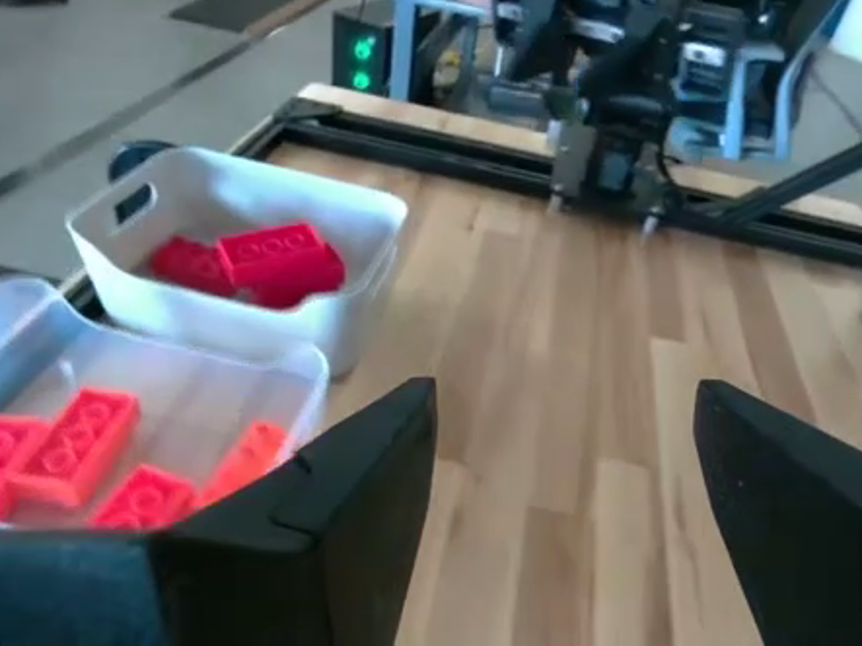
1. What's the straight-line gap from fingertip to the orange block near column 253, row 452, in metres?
0.296 metres
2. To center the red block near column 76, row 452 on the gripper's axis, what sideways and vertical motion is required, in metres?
left 0.246 metres, down 0.133 metres
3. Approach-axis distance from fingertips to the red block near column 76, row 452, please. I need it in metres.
0.186 metres
